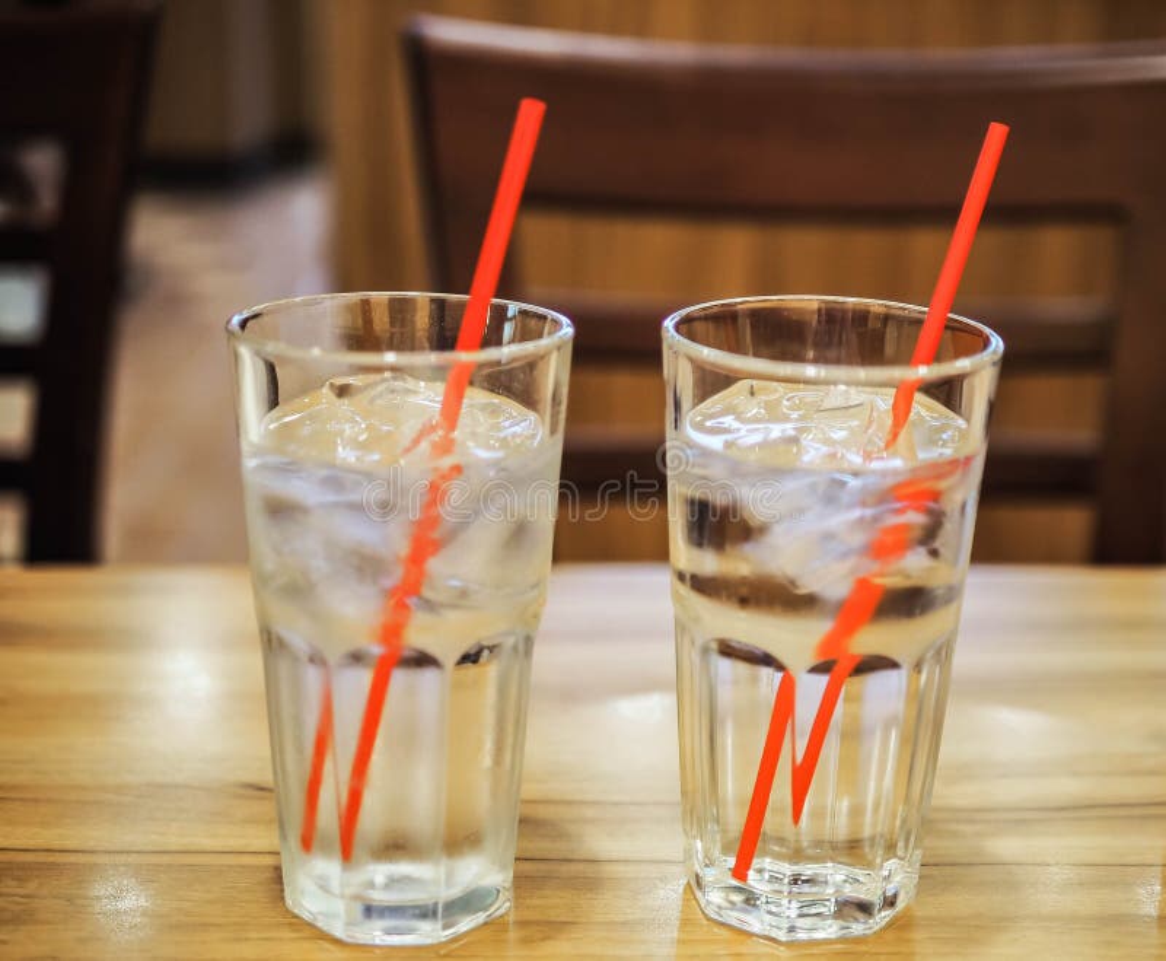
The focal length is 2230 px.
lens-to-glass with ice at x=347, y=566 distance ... 55.6 centimetres
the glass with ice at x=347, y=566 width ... 7.4 centimetres
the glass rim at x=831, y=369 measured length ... 8.2 centimetres
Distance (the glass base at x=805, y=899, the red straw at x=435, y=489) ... 14.7 centimetres
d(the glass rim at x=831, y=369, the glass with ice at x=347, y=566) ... 13.0 centimetres
